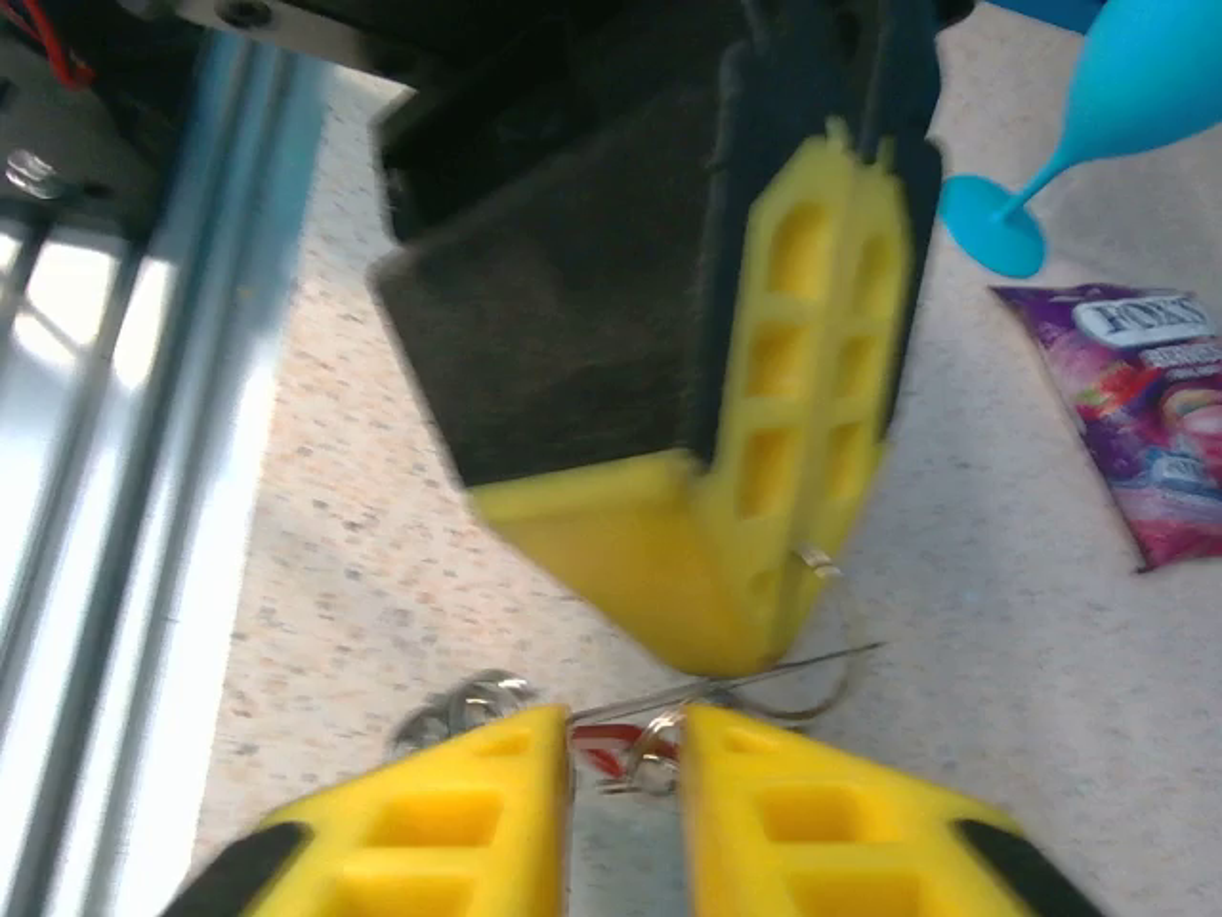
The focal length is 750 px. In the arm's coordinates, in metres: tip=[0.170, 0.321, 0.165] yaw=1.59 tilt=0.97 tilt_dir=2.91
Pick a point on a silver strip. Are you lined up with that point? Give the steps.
Silver strip: at (138, 354)
Where the gripper would land if it went straight down: (452, 801)
Offset right in the picture ≈ -0.118 m
Offset up in the picture ≈ 0.136 m
Picture right, in the arm's axes = (cos(yaw), sin(yaw)) = (cos(1.59), sin(1.59)) = (-0.019, 1.000)
Picture up, in the arm's axes = (-sin(yaw), cos(yaw)) = (-1.000, -0.019)
Move = offset right × picture right + offset up × picture up = -0.118 × (-0.019, 1.000) + 0.136 × (-1.000, -0.019) = (-0.134, -0.121) m
Target = tip + move = (0.170, 0.321) + (-0.134, -0.121) = (0.036, 0.200) m
Length of the move = √((-0.134)² + (-0.121)²) = 0.181 m
Lined up (within 0.02 m)? 0.181 ≥ 0.02, so no
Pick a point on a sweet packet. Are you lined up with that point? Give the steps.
Sweet packet: at (1131, 354)
Where the gripper would land if it went straight down: (452, 801)
Offset right in the picture ≈ 0.314 m
Offset up in the picture ≈ 0.207 m
Picture right, in the arm's axes = (cos(yaw), sin(yaw)) = (cos(1.59), sin(1.59)) = (-0.019, 1.000)
Picture up, in the arm's axes = (-sin(yaw), cos(yaw)) = (-1.000, -0.019)
Move = offset right × picture right + offset up × picture up = 0.314 × (-0.019, 1.000) + 0.207 × (-1.000, -0.019) = (-0.213, 0.310) m
Target = tip + move = (0.170, 0.321) + (-0.213, 0.310) = (-0.043, 0.631) m
Length of the move = √((-0.213)² + 0.310²) = 0.376 m
Lined up (within 0.02 m)? 0.376 ≥ 0.02, so no
